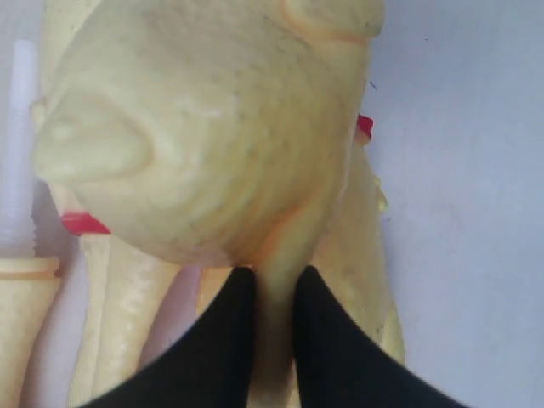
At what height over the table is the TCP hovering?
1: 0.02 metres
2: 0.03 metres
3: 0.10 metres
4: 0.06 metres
3
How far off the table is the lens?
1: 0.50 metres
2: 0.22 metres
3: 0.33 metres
2
